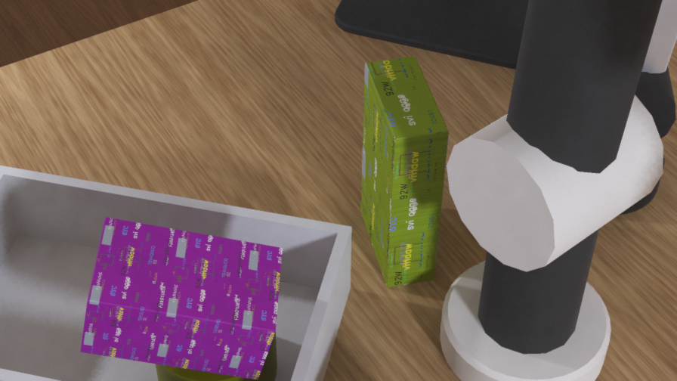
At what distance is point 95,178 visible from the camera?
1069mm

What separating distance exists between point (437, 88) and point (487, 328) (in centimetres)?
33.6

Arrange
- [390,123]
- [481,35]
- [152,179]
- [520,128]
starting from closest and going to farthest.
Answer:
[520,128]
[390,123]
[152,179]
[481,35]

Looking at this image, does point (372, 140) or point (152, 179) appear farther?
point (152, 179)

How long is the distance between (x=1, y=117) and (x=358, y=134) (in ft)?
1.123

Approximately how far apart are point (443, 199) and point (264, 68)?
24.9 centimetres

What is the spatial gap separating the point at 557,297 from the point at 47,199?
42.6cm

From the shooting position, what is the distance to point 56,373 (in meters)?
0.913

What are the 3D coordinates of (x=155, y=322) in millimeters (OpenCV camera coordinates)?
(-125, 90, 800)

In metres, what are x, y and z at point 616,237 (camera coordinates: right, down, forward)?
(0.241, 0.041, 1.021)

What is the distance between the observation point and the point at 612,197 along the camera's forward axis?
2.534 feet

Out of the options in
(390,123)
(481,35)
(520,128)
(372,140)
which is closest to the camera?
(520,128)

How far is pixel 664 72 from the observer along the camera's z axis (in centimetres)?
96.6

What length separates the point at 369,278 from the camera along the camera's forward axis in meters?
0.987

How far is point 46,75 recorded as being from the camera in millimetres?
1172

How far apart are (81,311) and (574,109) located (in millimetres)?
452

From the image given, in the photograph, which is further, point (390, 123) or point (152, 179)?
point (152, 179)

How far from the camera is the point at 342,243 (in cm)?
91.3

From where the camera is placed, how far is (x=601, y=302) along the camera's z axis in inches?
36.50

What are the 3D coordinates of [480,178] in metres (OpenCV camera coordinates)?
(0.095, -0.008, 0.781)

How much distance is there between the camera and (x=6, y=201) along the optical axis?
3.211 ft

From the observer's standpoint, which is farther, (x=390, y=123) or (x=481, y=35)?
(x=481, y=35)

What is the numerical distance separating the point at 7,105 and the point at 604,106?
64.5cm
